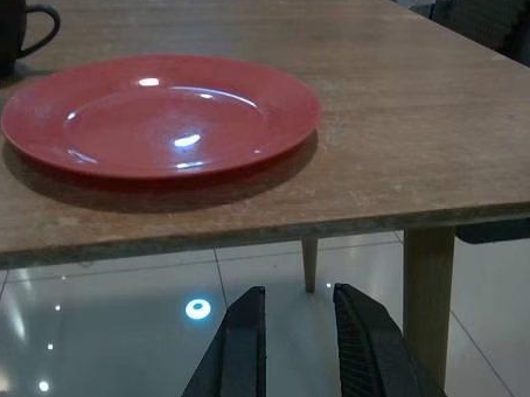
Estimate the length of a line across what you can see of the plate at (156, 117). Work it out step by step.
True span: about 20.8 cm
Edges: (1, 117), (318, 117)
Span in the image = 318 - 1 = 317 px
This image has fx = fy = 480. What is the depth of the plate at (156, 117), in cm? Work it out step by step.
Depth = focal length * true span / span in the image = 480 * 20.8 / 317 = 31.5 cm
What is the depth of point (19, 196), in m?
0.264
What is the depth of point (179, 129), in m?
0.331
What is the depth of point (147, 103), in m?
0.368
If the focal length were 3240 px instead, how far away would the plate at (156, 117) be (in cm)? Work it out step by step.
Depth = focal length * true span / span in the image = 3240 * 20.8 / 317 = 212.6 cm
